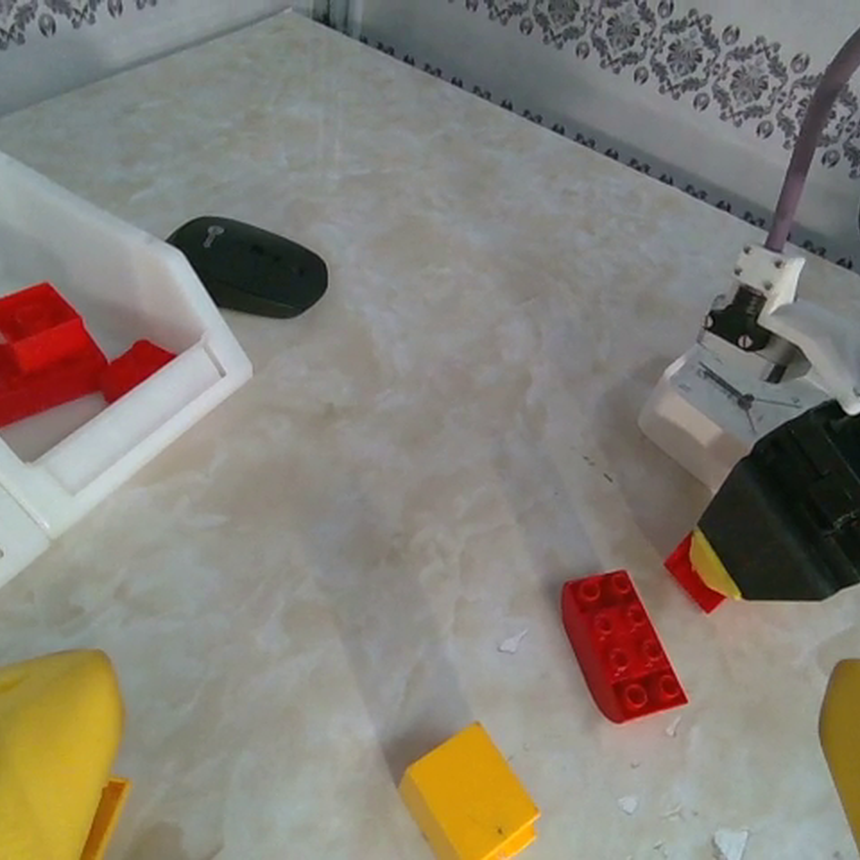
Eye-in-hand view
**If a tool sweeps the yellow brick at (473, 814) rightward in the camera image, does the yellow brick at (473, 814) get closer to the red plastic brick at (622, 658)?
(A) yes
(B) no**
A

**Sweeping a vertical line from the image's left edge toward its right, would it reach the red plastic brick at (622, 658) before the yellow brick at (473, 814)?
(A) yes
(B) no**
B

